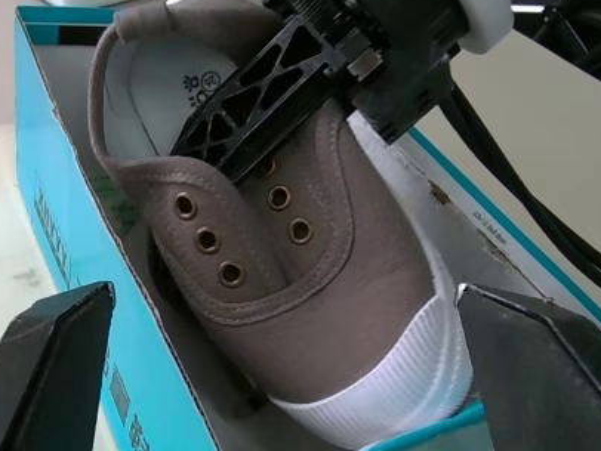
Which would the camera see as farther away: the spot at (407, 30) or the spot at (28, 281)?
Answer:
The spot at (28, 281)
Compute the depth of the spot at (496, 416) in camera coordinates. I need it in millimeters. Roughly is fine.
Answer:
93 mm
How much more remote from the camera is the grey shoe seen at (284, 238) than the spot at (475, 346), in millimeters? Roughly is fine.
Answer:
70 mm
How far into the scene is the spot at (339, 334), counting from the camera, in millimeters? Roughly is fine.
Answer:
166 mm
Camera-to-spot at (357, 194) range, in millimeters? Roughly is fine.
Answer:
166 mm
